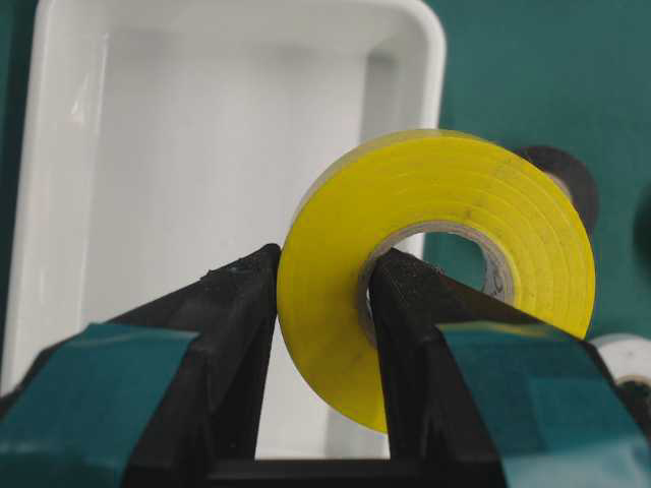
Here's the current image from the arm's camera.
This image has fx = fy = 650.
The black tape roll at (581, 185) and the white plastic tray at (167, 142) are 245 millimeters apart.
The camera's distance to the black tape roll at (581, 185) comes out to 365 millimeters.
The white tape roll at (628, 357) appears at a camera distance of 366 millimeters.
